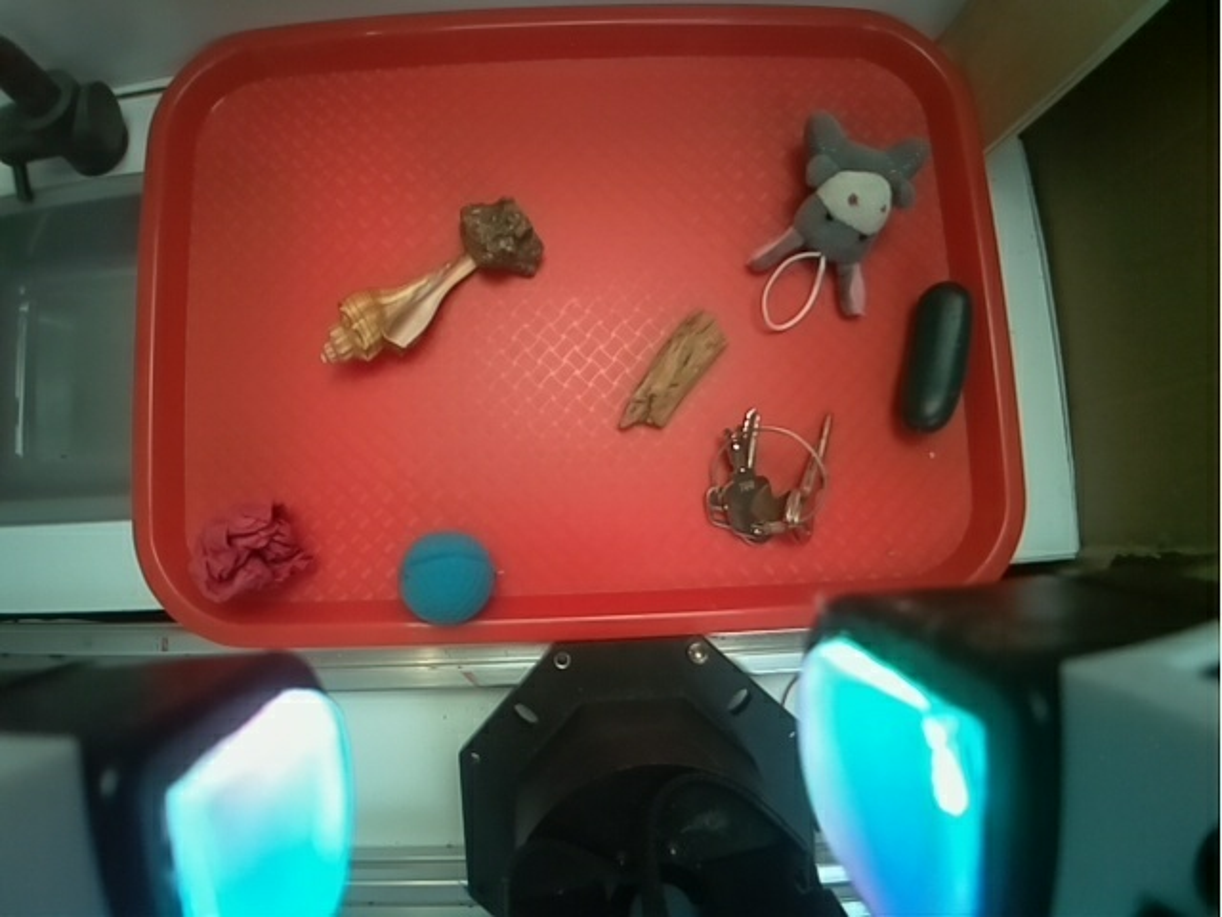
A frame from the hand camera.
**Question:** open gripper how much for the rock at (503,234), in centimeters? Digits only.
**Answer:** 3.5

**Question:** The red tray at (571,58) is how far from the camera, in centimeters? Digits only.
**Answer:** 30.4

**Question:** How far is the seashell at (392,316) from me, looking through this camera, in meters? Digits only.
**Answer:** 0.278

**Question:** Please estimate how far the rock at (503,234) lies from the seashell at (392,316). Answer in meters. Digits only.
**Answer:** 0.061

